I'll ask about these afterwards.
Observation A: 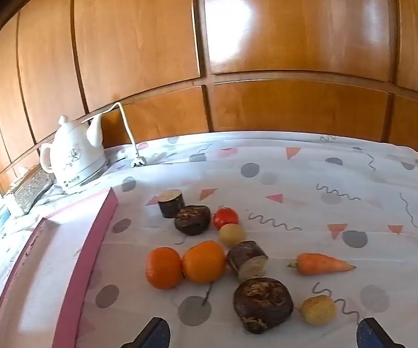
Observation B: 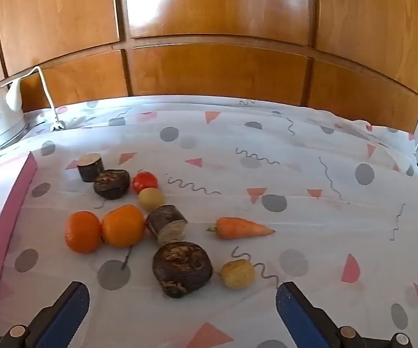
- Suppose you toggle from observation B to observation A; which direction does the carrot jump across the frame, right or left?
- right
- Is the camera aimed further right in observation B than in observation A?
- yes
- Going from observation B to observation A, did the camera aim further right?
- no
